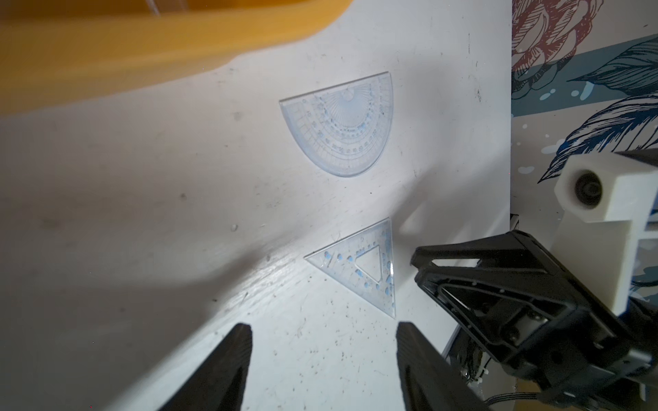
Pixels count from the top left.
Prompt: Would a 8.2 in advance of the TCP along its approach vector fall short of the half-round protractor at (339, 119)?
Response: nope

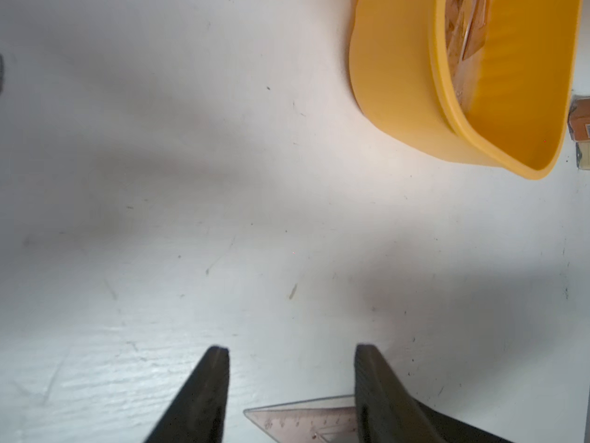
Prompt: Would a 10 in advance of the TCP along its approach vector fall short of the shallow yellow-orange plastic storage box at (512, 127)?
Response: nope

